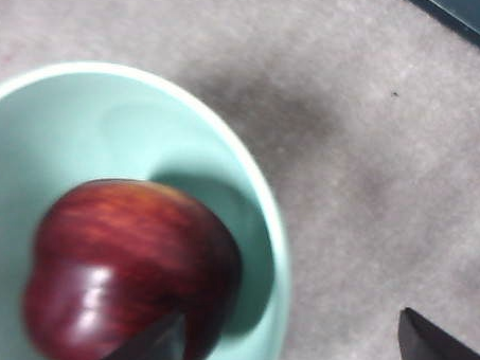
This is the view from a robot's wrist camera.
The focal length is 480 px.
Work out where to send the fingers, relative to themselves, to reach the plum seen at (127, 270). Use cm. left: 4.4, then up: 1.2, then forward: 0.9
